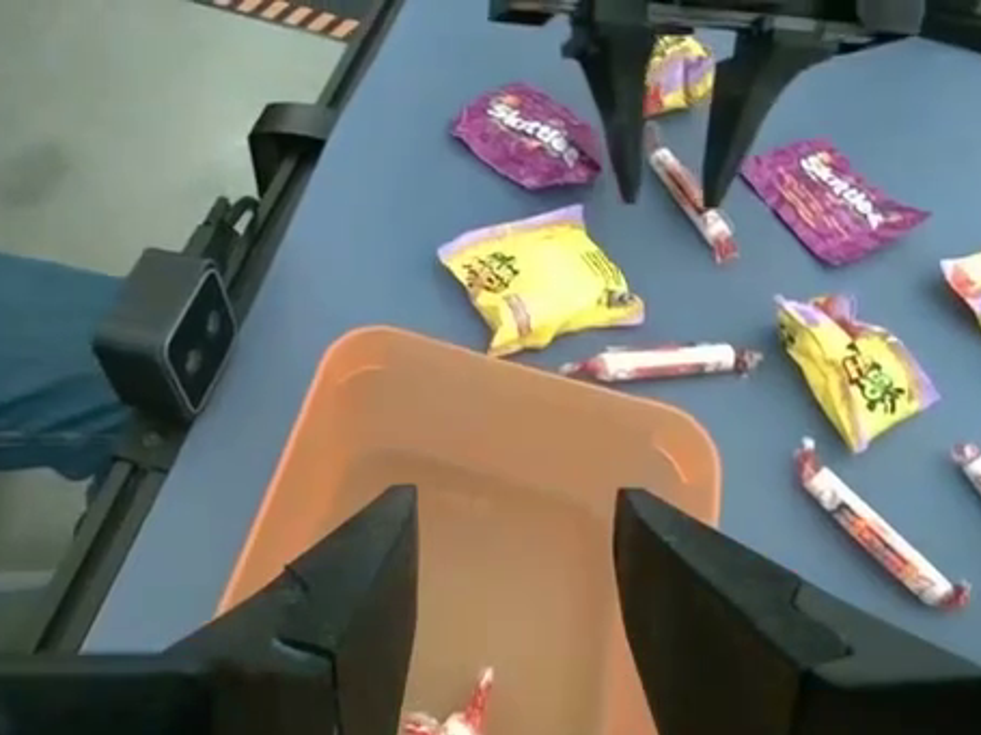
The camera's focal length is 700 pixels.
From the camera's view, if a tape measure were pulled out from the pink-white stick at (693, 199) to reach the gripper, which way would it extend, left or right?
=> left
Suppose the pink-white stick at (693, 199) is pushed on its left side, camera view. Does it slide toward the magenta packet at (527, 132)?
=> no
